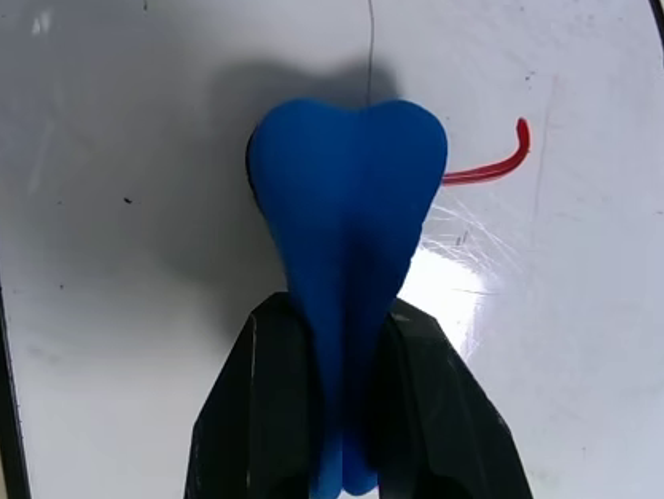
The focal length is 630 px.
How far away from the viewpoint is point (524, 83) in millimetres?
135

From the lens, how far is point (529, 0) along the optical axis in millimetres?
128

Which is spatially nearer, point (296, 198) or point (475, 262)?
point (296, 198)

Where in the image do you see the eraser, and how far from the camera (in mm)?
(346, 209), 109 mm

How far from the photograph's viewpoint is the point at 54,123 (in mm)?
117

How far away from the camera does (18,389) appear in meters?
0.136

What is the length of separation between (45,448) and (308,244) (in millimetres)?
88

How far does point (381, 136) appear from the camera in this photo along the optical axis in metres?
0.109

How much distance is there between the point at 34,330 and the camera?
0.434ft

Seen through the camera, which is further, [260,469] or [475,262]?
[475,262]

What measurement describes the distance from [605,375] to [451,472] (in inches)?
4.30

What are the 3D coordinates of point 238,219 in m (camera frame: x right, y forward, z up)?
(-0.020, 0.133, 0.006)

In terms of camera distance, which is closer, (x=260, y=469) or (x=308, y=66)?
(x=260, y=469)

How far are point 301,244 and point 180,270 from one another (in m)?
0.038

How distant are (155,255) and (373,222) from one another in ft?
0.166

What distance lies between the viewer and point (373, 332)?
0.111m

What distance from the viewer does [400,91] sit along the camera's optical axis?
0.130m

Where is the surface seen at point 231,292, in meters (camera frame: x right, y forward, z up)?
(-0.023, 0.140, -0.010)
